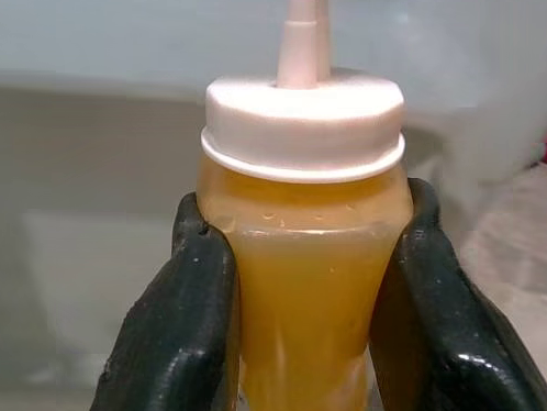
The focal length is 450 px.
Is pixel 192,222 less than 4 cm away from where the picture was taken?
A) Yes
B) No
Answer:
B
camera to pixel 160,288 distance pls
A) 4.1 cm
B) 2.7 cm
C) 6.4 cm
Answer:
C
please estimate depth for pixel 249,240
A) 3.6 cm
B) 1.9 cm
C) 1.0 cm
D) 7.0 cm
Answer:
D
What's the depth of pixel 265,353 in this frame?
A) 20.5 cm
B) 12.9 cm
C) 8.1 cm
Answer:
C
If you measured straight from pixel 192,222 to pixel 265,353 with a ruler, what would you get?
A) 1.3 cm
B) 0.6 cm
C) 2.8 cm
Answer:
C
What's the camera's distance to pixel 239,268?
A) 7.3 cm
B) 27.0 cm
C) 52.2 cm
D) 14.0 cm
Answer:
A
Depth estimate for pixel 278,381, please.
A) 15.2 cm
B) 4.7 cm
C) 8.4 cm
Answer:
C
